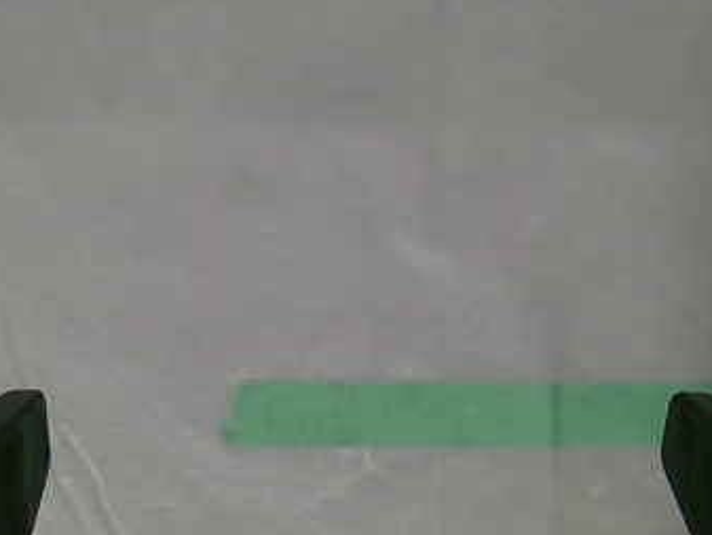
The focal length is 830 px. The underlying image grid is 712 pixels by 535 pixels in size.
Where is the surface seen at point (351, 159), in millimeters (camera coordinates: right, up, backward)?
(-2, 31, -244)

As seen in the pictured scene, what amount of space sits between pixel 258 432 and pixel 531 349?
8.3cm

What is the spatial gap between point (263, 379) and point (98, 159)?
8.0 centimetres

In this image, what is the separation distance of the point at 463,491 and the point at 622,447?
0.049 meters

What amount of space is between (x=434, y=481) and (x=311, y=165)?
99 mm

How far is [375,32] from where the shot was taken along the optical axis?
0.246 meters

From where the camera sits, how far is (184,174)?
0.239m

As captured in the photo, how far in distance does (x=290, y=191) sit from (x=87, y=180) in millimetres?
59

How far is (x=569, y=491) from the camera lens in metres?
0.247

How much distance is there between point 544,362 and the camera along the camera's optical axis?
0.247 m

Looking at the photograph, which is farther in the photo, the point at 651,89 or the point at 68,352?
the point at 651,89

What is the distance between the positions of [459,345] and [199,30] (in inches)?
4.71

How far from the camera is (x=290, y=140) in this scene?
0.242 meters

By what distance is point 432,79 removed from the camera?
247 millimetres

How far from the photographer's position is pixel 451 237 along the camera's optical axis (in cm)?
24.6

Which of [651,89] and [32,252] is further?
[651,89]

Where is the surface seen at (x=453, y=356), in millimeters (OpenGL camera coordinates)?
(28, -26, -245)

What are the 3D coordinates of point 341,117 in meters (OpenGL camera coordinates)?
(-0.005, 0.044, -0.244)

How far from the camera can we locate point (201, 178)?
24.0 cm

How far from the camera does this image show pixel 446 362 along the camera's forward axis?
0.244 metres
